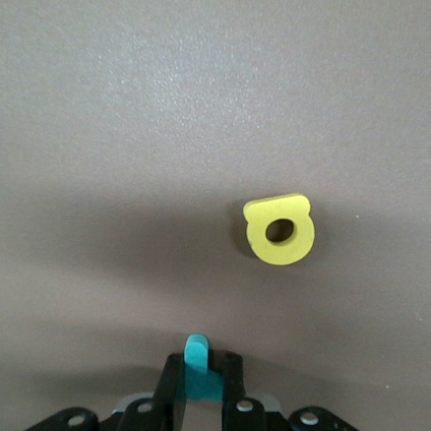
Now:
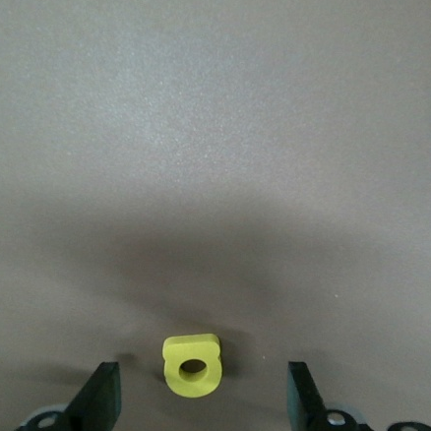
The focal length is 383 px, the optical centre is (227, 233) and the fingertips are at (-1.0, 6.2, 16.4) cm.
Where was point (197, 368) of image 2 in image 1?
[285, 233]
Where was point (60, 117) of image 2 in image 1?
out of view
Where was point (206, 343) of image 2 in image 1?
[292, 199]
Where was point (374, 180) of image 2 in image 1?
out of view
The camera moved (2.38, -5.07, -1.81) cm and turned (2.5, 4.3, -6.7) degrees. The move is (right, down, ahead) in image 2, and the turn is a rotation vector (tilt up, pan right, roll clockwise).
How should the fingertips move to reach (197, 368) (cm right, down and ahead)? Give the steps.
Match in image 1: (285, 233)
Lens distortion: small
Without the rotation = (285, 233) rotated by (-2.5, -4.3, 6.7) degrees = (255, 255)
Shift in y = 255 - 368 = -113 px
Pixels from centre = 255 - 233 = 22 px
Depth = (focal length · move down - pixels from centre · move ahead) / shift = (383 · (-5.07) - 22 · (-1.81)) / (-113) = (-1941.81 - (-39.82)) / (-113) = -1901.99 / (-113) = 16.8 cm
Right of the camera = (x - centre x) · depth / focal length = (197 - 227) · 16.8 / 383 = -1.3 cm
Down from the camera = (y - centre y) · depth / focal length = (368 - 233) · 16.8 / 383 = 5.9 cm
From the fingertips = (right, down, depth) - fingertips = (-1.3, 5.9, 16.8) - (-1.0, 6.2, 16.4) = (-0.3, -0.3, 0.4) cm
If I closed now, would that point be between the fingertips? yes
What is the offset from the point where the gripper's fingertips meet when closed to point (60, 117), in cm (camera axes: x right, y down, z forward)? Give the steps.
Match in image 1: out of view, so can't triangulate
Depth by eye ≈ 14.9 cm
Right of the camera = (x - centre x) · depth / focal length = (60 - 227) · 14.9 / 383 = -6.5 cm
Down from the camera = (y - centre y) · depth / focal length = (117 - 233) · 14.9 / 383 = -4.5 cm
From the fingertips = (right, down, depth) - fingertips = (-6.5, -4.5, 14.9) - (-1.0, 6.2, 16.4) = (-5.5, -10.7, -1.5) cm
If I closed now, would that point be between the fingertips? no
